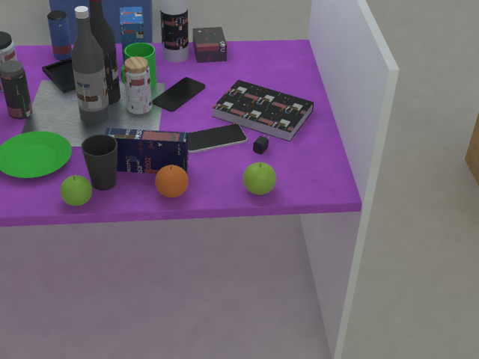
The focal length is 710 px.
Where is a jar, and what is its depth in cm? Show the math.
Position in the image: (16, 89)
Edges: (10, 61), (21, 118)
Apparent size = √((21 − 10)² + (118 − 61)²) = 58 px
Actual size ≈ 14.7 cm
Distance from the camera = focal length × actual size / apparent size = 710 × 14.7 / 58 = 179.9 cm
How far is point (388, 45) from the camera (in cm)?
335.3
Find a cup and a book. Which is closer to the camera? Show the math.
Cup: pixel (102, 164), depth ≈ 155.6 cm
Book: pixel (263, 110), depth ≈ 182.4 cm
Depths: 155.6 < 182.4
Closer to the camera: cup
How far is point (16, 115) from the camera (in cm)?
179.8
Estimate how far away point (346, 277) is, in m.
1.786
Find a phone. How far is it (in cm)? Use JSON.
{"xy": [215, 138], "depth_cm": 176.2}
